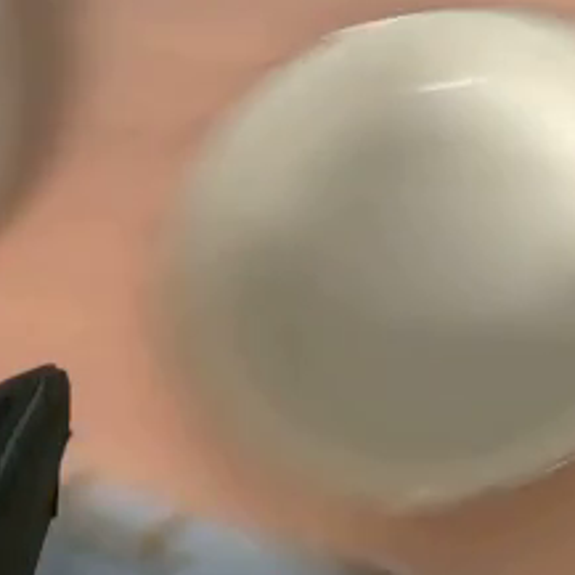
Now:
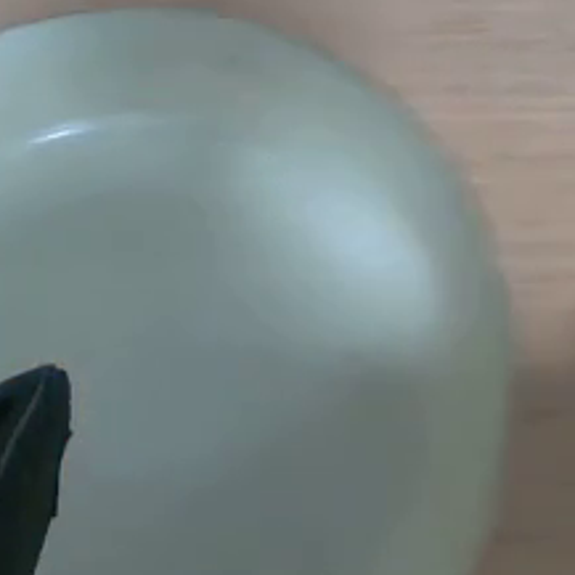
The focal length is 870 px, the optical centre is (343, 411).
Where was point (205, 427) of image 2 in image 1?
[485, 303]
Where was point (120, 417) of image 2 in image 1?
[427, 287]
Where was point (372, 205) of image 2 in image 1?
out of view
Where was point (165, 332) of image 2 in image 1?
[467, 237]
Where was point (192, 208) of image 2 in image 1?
[499, 158]
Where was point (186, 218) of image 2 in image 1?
[494, 164]
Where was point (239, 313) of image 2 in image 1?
[521, 234]
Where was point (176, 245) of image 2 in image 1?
[484, 181]
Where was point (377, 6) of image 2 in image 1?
out of view
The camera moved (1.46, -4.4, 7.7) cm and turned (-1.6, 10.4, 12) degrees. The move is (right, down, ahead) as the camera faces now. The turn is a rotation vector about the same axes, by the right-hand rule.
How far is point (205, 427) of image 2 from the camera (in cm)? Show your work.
Match in image 1: (485, 303)
Lens distortion: small
Corrected for the turn = (485, 303) rotated by (1.6, -10.4, -12) degrees = (299, 269)
Disparity in y = 269 − 427 = -158 px
Pixels from centre = 269 − 411 = -142 px
Depth = (focal length × move down − pixels from centre × move ahead) / disparity = (870 × (-4.4) − (-142) × 7.7) / (-158) = (-3828 − (-1093.4)) / (-158) = -2734.6 / (-158) = 17.3 cm
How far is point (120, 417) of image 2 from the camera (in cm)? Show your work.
Match in image 1: (427, 287)
Lens distortion: small
Corrected for the turn = (427, 287) rotated by (1.6, -10.4, -12) degrees = (239, 264)
Disparity in y = 264 − 417 = -153 px
Pixels from centre = 264 − 411 = -147 px
Depth = (focal length × move down − pixels from centre × move ahead) / disparity = (870 × (-4.4) − (-147) × 7.7) / (-153) = (-3828 − (-1131.9)) / (-153) = -2696.1 / (-153) = 17.6 cm
